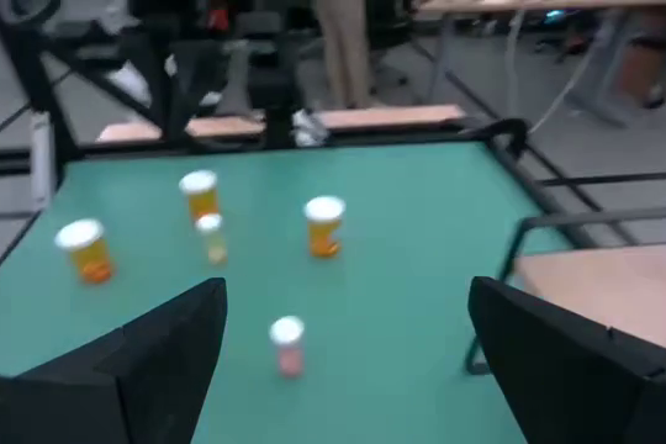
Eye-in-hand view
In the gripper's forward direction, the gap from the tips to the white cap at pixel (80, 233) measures 31.9 cm.
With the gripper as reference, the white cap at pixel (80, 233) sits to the left.
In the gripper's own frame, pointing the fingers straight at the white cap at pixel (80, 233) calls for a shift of 26.9 cm to the left and 11.2 cm down.
